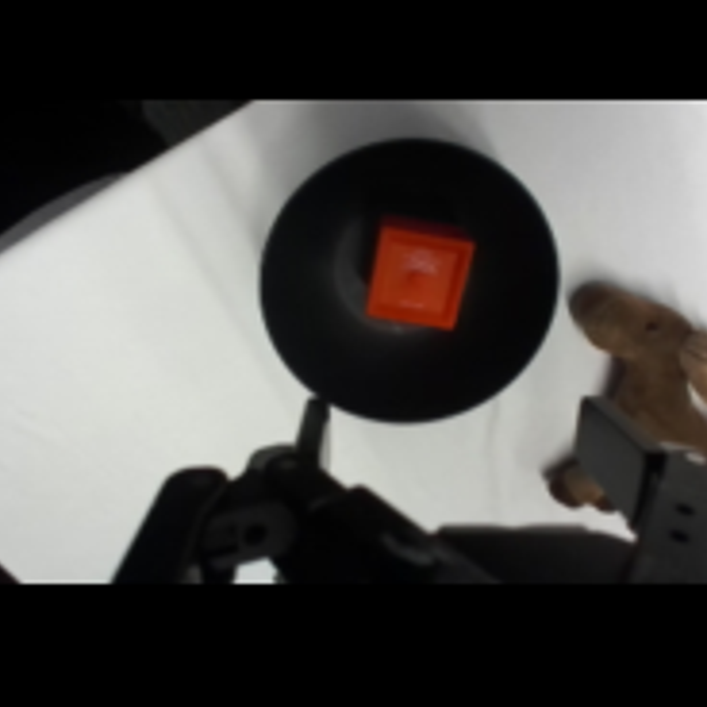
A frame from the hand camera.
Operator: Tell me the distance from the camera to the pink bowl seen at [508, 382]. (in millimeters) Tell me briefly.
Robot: This photo doesn't show any pink bowl.
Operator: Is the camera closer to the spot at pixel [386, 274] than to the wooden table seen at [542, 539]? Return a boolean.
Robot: I don't see a wooden table.
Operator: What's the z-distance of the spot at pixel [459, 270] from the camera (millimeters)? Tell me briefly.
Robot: The camera is 273 millimeters from the spot at pixel [459, 270].
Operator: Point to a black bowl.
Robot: [328, 324]
